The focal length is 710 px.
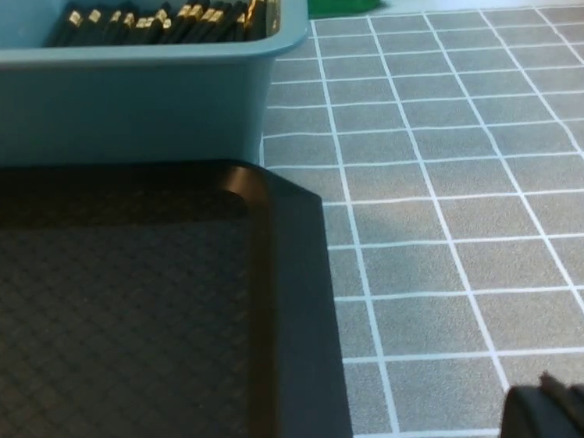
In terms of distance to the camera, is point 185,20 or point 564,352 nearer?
point 564,352

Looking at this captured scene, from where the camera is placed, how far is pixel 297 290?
280 mm

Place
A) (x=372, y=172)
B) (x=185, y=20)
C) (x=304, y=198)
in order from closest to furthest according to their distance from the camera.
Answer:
(x=304, y=198) < (x=372, y=172) < (x=185, y=20)

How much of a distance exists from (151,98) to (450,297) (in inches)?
7.16

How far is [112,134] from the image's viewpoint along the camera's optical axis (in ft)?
1.278

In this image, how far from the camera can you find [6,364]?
0.291 meters

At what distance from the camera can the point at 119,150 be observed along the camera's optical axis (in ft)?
1.308

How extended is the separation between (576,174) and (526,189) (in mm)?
34

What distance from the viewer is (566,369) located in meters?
0.284

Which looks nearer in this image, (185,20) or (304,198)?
(304,198)

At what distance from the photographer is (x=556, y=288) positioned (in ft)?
1.059

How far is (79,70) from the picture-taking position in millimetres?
355

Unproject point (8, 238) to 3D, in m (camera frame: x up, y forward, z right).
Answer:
(-0.010, 0.360, -0.143)

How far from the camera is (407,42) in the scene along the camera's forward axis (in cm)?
54.6

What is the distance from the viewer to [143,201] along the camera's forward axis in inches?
15.08

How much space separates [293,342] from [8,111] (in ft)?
0.703

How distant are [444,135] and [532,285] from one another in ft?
0.456

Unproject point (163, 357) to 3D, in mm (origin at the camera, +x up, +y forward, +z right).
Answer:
(-58, 291, -53)

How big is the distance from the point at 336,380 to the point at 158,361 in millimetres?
86

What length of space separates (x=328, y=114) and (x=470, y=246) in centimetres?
15.1

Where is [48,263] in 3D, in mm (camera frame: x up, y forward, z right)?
(-22, 343, -118)

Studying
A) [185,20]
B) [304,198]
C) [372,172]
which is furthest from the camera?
[185,20]

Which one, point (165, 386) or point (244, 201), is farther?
point (244, 201)
